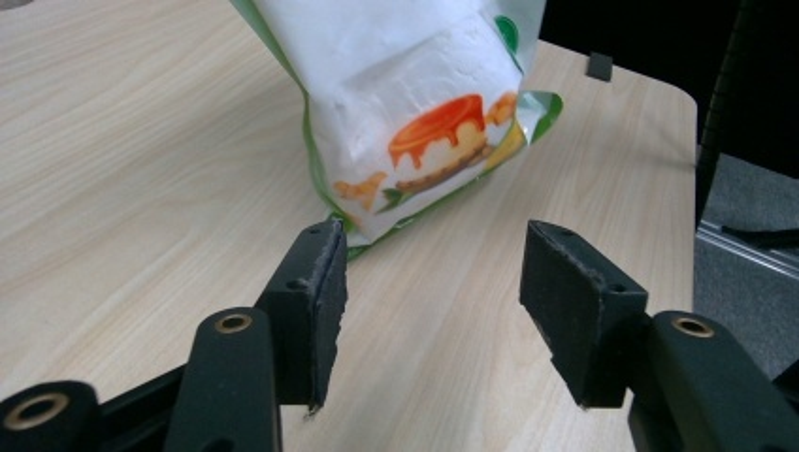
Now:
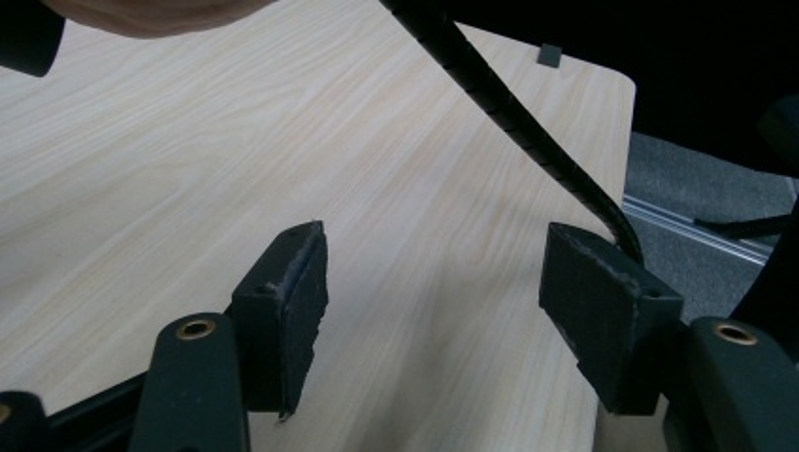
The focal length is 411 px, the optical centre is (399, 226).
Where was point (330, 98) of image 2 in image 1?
hidden
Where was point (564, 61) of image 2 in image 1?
[615, 73]
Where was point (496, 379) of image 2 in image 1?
out of view
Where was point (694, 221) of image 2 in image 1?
[723, 227]
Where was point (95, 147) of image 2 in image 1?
[95, 178]
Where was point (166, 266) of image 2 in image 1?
[172, 337]
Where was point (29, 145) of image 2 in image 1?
[21, 175]
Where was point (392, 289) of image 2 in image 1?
[435, 370]
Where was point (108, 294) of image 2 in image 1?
[103, 375]
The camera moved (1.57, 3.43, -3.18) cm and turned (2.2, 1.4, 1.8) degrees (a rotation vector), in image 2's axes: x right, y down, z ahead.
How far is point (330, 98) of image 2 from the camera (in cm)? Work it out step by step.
In image 1: hidden, so can't triangulate
Depth: about 30.1 cm
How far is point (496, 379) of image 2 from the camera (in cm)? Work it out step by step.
In image 1: out of view, so can't triangulate
Depth: about 17.1 cm
